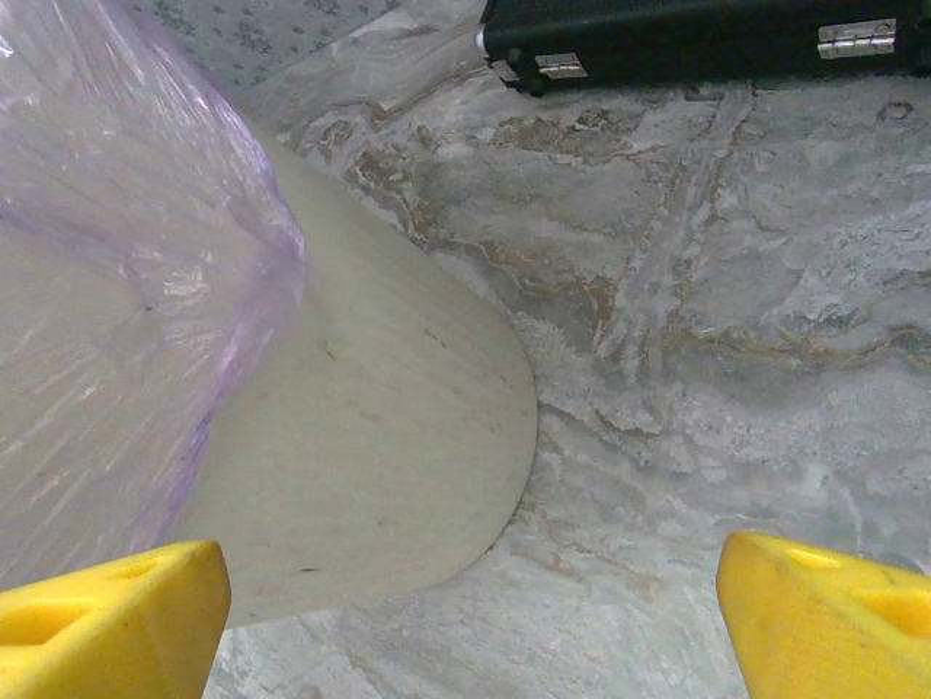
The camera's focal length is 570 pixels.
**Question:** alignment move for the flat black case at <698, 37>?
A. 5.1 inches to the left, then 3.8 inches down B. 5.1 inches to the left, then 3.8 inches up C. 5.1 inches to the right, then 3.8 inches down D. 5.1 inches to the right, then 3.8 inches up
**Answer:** D. 5.1 inches to the right, then 3.8 inches up

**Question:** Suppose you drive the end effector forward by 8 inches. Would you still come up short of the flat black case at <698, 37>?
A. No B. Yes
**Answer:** B. Yes

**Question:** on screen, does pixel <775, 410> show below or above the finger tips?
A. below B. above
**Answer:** B. above

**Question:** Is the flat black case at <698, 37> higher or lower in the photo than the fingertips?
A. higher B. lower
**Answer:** A. higher

